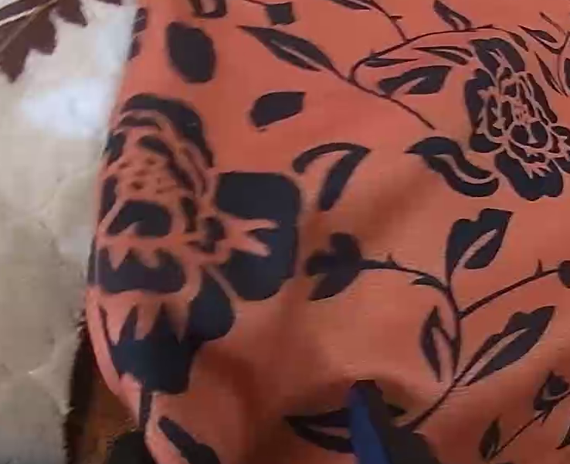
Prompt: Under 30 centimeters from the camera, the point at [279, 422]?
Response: Yes

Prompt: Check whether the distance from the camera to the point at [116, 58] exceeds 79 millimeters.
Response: Yes

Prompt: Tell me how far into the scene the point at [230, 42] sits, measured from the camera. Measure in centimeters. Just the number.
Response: 14.7

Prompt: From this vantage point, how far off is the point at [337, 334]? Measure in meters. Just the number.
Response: 0.121

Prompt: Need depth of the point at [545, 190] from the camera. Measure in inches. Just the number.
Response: 6.3

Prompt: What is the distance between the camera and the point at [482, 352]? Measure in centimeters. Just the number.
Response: 12.9

